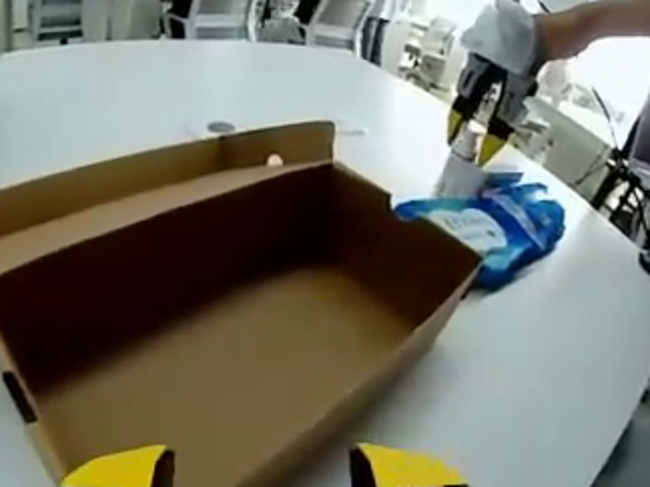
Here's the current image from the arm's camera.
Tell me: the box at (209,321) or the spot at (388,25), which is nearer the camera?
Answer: the box at (209,321)
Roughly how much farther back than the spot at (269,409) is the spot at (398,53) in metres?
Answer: 3.898 m
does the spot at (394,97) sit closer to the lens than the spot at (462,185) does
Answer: nope
